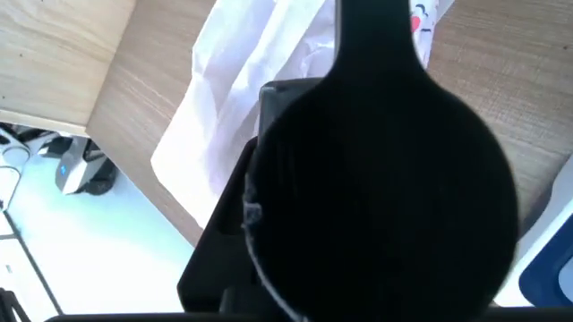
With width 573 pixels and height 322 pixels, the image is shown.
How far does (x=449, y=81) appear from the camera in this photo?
23.0 centimetres

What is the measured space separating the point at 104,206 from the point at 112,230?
165 millimetres

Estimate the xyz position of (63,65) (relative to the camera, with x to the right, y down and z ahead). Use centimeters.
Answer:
(-33.7, -14.3, 44.0)

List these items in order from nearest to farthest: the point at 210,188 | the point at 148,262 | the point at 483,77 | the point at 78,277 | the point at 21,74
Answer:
the point at 483,77 → the point at 210,188 → the point at 21,74 → the point at 148,262 → the point at 78,277

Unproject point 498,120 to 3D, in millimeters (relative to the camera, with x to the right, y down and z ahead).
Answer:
(153, -29, 210)

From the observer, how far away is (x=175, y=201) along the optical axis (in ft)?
1.189

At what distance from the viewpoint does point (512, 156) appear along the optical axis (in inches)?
8.00

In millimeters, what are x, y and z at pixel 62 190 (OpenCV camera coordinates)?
(-1115, 155, 1448)

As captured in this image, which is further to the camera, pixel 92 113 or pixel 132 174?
pixel 92 113

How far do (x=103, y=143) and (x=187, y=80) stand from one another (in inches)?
7.91

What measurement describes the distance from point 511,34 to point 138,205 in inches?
62.33

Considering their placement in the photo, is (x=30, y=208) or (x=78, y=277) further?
(x=30, y=208)

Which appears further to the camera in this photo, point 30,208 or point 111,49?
point 30,208

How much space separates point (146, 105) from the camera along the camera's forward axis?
0.421 meters

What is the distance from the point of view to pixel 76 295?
1.566 meters

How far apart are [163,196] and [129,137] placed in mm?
122

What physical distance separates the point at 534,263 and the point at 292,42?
9.83 inches

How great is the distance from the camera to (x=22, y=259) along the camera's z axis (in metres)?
1.769

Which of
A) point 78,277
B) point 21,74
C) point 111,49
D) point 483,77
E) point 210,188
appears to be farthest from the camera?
point 78,277

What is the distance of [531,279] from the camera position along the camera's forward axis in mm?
146

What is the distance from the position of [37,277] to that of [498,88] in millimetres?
2275

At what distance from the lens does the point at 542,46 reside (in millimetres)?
203

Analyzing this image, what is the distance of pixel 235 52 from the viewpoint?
1.019 feet
